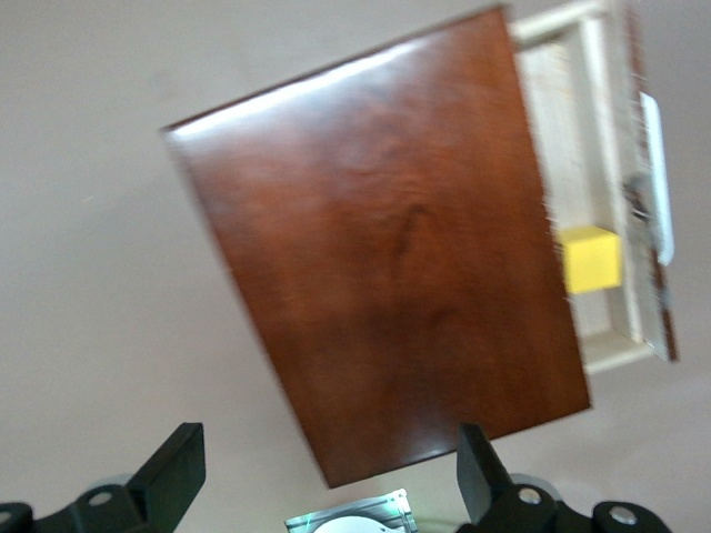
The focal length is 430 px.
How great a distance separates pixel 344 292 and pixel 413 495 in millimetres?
475

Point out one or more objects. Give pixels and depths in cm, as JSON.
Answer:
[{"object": "box", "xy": [389, 268], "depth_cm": 34.1}]

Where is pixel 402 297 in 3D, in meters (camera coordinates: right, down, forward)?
(0.035, 0.021, 0.348)

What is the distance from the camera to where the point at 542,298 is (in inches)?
13.85

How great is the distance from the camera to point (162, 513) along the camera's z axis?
119 millimetres

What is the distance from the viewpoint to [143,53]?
47.8 centimetres

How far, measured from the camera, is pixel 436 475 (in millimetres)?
660

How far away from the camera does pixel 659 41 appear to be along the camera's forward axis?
19.20 inches

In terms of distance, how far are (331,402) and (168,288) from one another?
0.304 meters

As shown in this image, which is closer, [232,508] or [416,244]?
[416,244]

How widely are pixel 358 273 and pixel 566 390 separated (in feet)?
0.702

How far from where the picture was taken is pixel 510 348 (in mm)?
365

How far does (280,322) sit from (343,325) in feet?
0.170

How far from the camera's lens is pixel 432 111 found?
30.8 centimetres

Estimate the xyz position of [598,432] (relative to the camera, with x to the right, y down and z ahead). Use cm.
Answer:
(36.1, 24.3, 64.4)

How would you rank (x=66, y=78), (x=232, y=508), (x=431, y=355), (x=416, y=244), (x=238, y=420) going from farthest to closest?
(x=232, y=508) > (x=238, y=420) > (x=66, y=78) > (x=431, y=355) > (x=416, y=244)

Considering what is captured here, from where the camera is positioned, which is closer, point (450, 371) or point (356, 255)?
point (356, 255)

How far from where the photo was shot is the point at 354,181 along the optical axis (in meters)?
0.320
